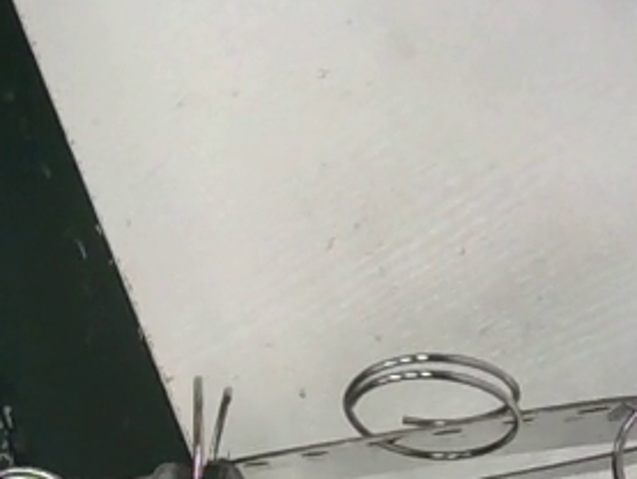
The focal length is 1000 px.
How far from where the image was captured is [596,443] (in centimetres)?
27.7

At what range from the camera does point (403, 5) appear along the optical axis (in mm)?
343

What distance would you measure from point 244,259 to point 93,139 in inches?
3.17

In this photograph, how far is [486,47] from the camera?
328mm

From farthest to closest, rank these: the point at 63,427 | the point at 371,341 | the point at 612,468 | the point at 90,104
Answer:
the point at 90,104
the point at 63,427
the point at 371,341
the point at 612,468

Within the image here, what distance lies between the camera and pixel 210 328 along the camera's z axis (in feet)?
1.062

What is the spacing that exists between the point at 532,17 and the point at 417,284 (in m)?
0.091

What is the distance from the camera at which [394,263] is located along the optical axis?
0.313 meters

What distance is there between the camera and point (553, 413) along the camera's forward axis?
281 mm

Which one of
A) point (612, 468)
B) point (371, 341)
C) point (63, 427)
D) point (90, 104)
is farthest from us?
point (90, 104)

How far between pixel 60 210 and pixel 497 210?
15.5 cm

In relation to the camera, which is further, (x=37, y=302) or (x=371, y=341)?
(x=37, y=302)

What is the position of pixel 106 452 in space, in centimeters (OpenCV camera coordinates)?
(-7.0, 7.0, 31.9)

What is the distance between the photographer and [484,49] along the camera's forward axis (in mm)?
329

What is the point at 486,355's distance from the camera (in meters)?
0.294

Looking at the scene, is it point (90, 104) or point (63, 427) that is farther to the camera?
point (90, 104)

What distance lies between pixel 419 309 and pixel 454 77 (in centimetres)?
7.6

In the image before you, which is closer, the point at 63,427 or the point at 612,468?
the point at 612,468

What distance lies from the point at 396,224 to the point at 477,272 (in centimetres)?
3.0

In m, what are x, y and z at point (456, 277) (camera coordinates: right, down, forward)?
(0.040, 0.012, 0.305)

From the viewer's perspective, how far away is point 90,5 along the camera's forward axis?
15.18 inches

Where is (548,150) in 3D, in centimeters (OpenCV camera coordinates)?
(6.7, -2.5, 31.1)

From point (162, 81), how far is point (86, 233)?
0.061 metres
